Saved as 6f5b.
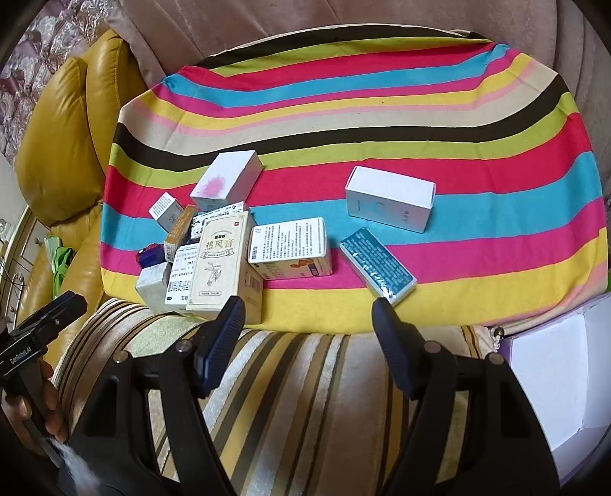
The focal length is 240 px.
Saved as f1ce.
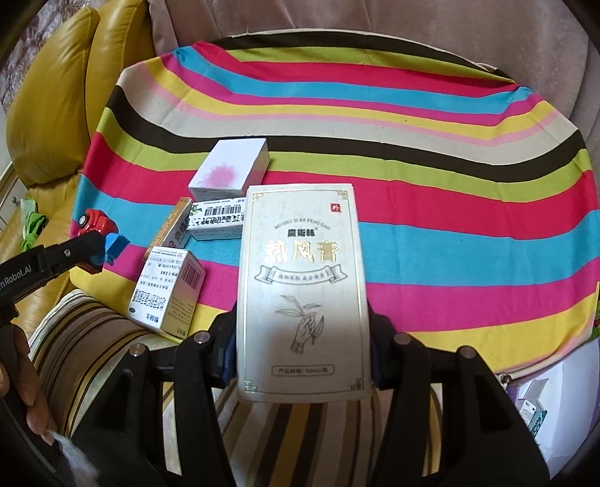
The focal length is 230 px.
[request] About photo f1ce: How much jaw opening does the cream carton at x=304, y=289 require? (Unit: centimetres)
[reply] 5.0
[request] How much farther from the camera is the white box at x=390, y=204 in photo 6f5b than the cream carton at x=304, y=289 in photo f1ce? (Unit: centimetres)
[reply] 11.9
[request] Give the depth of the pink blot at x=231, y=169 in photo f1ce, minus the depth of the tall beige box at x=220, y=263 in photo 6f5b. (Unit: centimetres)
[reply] 4.0
